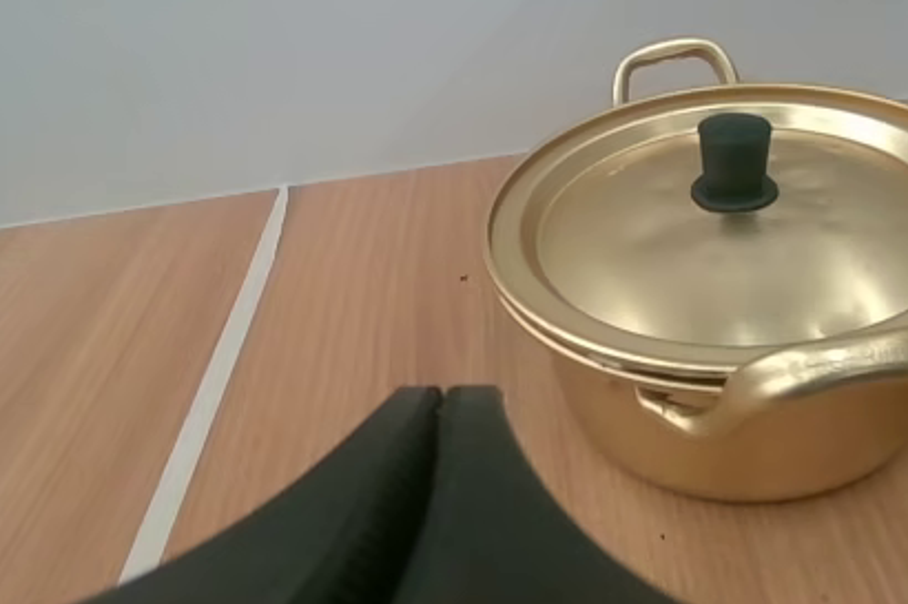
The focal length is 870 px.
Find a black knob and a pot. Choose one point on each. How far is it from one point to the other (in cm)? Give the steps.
Black knob: pixel (736, 140), depth ≈ 26.5 cm
Pot: pixel (756, 268), depth ≈ 25.1 cm
Difference in the image plane ≈ 3.9 cm
Depth difference = 26.5 - 25.1 = 1.4 cm
Straight-line distance = √(difference in the image plane² + depth difference²) = √(3.9² + 1.4²) = 4.1 cm
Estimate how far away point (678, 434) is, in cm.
24.4
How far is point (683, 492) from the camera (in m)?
0.273
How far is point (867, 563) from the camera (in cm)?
24.8
